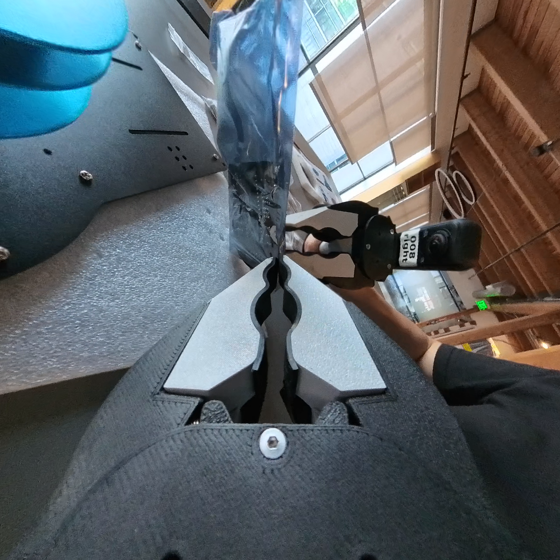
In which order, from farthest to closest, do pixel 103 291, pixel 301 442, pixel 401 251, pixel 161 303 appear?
pixel 401 251, pixel 161 303, pixel 103 291, pixel 301 442

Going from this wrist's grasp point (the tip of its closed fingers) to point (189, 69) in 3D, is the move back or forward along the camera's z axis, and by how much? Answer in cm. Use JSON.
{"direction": "forward", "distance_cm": 13.7}

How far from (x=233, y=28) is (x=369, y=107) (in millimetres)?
5206

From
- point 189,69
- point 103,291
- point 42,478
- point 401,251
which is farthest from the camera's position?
point 189,69

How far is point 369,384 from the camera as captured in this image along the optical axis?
65mm

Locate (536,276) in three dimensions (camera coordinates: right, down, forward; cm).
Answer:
(508.4, -7.8, 465.6)

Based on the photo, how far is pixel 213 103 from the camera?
30.0cm

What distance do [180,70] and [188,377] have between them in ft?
1.13

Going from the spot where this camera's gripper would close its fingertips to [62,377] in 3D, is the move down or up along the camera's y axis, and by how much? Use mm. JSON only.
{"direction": "down", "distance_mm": 50}

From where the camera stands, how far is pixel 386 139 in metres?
4.97

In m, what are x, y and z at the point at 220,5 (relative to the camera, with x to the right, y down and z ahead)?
(-0.555, -2.542, 2.177)

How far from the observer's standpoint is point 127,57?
0.598 feet

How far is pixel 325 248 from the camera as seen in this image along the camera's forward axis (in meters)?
0.28

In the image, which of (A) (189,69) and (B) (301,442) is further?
(A) (189,69)

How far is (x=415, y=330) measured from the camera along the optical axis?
14.89 inches

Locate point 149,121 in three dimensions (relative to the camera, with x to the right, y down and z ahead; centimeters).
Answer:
(-9.6, -11.7, 17.3)

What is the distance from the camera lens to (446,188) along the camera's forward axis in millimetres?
4805

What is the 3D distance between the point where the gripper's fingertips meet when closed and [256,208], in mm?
34

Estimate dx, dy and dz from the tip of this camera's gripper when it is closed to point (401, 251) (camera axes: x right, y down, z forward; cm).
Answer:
(13.9, -1.8, 11.5)

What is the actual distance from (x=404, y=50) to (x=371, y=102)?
28.85 inches

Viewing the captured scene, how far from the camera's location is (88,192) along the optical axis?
0.12 m

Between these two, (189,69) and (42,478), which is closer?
(42,478)

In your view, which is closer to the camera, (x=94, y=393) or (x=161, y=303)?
(x=94, y=393)

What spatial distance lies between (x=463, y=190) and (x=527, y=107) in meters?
1.62

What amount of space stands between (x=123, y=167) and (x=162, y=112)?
0.09 m

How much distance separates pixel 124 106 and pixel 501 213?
6518 millimetres

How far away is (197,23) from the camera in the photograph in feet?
1.28
